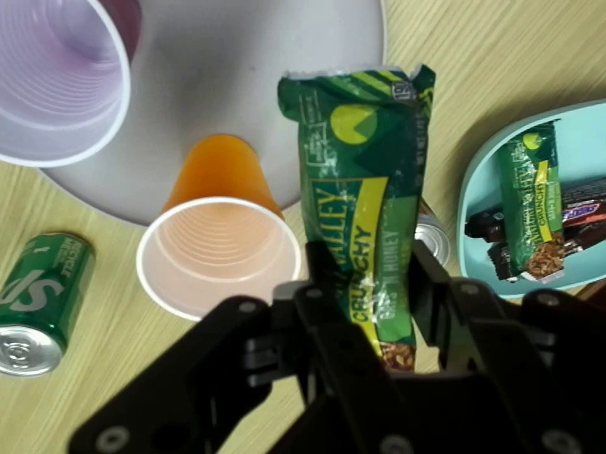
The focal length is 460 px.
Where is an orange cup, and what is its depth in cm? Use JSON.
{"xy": [219, 248], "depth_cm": 33.0}
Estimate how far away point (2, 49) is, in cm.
24.5
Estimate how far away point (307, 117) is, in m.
0.137
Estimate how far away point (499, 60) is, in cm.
33.7
